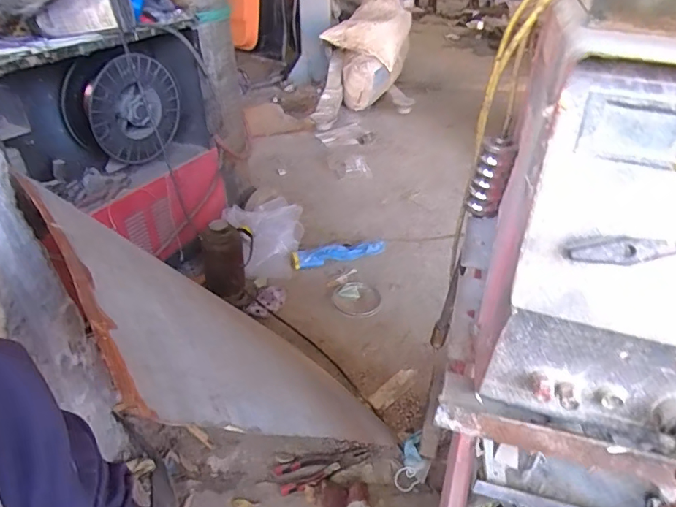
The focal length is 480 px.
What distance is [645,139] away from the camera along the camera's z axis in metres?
0.32

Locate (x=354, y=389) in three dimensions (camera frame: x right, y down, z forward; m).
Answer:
(0.039, 0.330, 1.151)

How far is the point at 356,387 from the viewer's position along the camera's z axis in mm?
1165

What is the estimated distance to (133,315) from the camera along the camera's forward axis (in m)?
0.55

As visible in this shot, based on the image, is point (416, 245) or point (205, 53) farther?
point (416, 245)

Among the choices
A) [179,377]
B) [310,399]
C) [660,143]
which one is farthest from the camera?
[310,399]

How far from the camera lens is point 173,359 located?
1.749ft

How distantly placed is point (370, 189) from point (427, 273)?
60.5 cm

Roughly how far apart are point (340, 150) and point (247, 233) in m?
1.11

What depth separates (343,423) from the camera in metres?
0.82

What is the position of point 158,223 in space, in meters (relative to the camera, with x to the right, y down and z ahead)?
(-0.507, -0.086, 1.340)

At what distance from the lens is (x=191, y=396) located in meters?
0.51

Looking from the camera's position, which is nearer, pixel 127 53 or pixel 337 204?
pixel 127 53

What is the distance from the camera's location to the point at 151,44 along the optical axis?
1221mm

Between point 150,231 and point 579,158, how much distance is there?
1.23 metres

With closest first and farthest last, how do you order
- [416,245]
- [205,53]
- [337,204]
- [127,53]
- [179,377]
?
1. [179,377]
2. [127,53]
3. [205,53]
4. [416,245]
5. [337,204]

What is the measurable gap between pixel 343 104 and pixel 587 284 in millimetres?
2600

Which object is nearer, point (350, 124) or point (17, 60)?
point (17, 60)

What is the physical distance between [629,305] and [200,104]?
4.189 ft

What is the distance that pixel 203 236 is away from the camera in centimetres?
129.7

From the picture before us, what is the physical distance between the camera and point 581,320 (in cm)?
33.0

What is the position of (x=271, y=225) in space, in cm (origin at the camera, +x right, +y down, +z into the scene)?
(-21.7, -9.2, 154.9)

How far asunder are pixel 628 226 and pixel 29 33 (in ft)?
4.07
